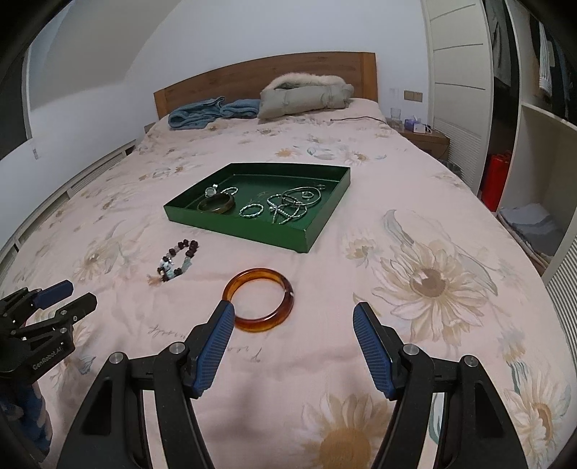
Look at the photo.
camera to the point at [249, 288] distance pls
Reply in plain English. The camera is separated from the point at [249, 288] by 0.239 m.
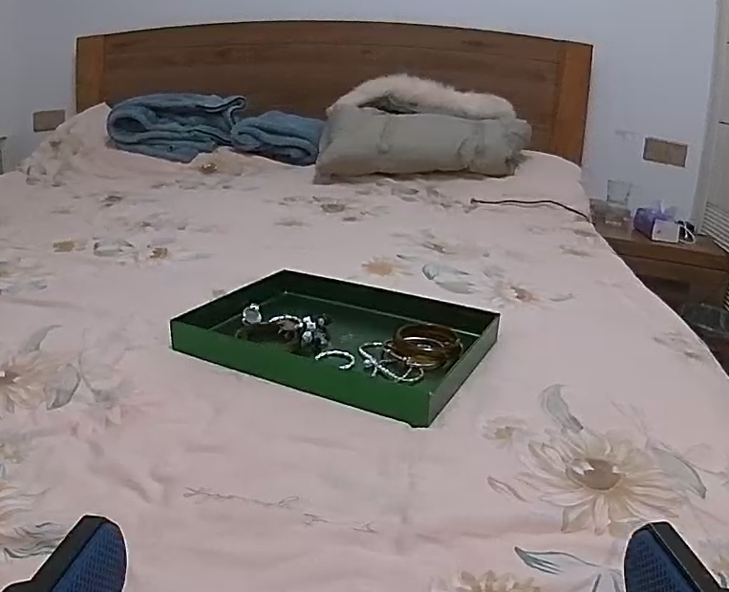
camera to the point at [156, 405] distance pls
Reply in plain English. The camera is separated from the point at [156, 405] by 0.500 m.
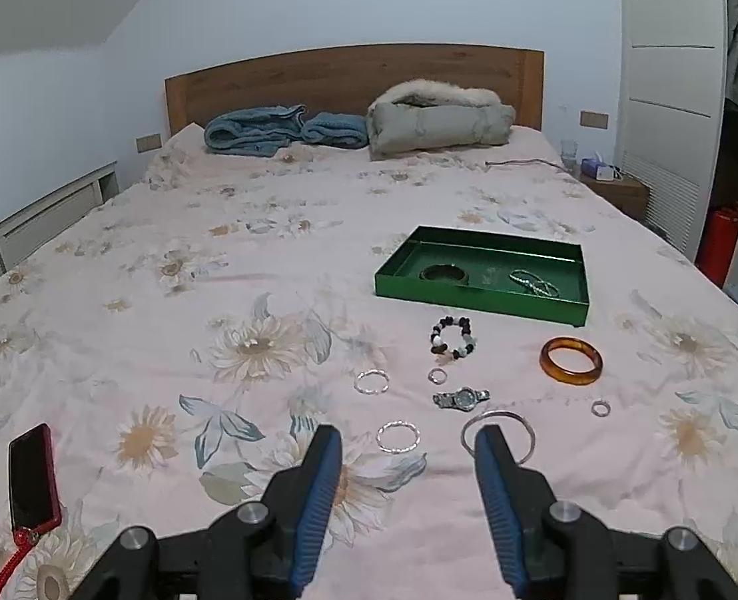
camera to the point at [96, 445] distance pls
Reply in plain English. The camera is separated from the point at [96, 445] by 0.353 m.
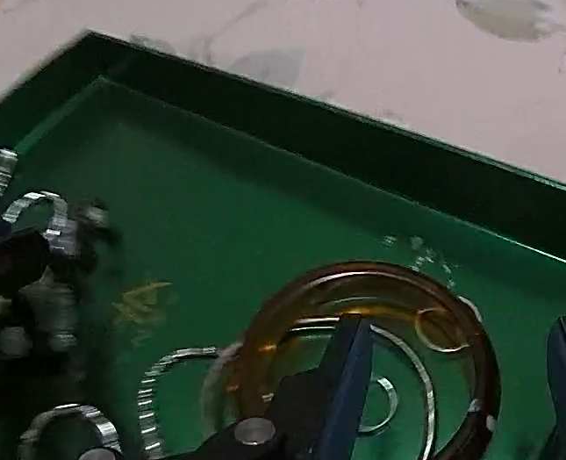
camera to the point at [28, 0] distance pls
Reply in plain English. The camera is separated from the point at [28, 0] by 0.422 m.
